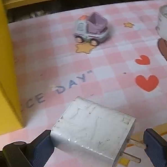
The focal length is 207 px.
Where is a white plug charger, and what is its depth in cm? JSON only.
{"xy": [93, 136], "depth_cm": 13.2}
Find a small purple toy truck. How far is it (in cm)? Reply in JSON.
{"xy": [91, 28], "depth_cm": 33.8}
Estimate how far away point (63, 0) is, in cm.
55.1
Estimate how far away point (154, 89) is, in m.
0.281
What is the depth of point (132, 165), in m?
0.208
